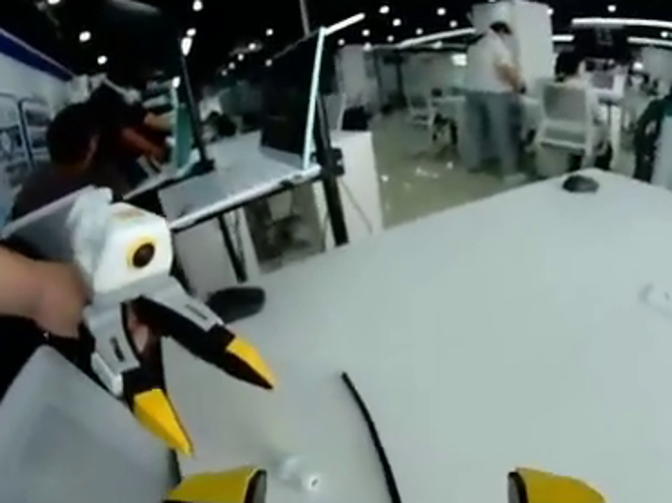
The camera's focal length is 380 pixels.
Does pixel 473,178 or pixel 422,433 sit farther from the camera?
A) pixel 422,433 B) pixel 473,178
B
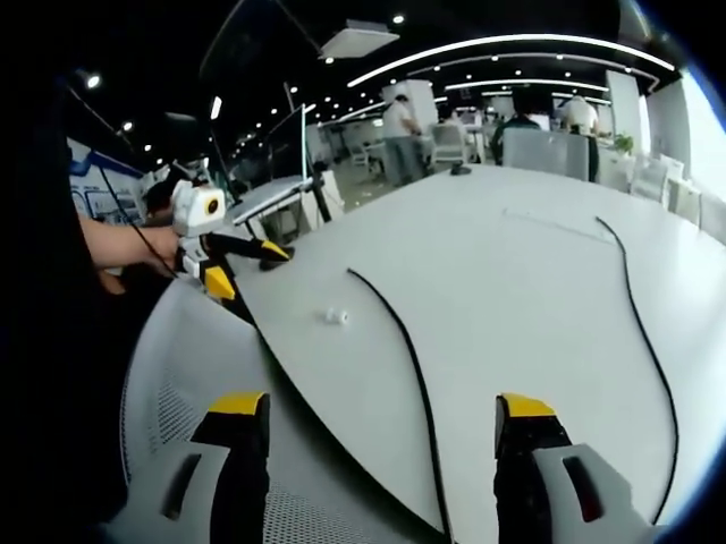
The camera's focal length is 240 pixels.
Does pixel 254,281 or pixel 309,426 sit farther from the camera?
A) pixel 254,281 B) pixel 309,426
A
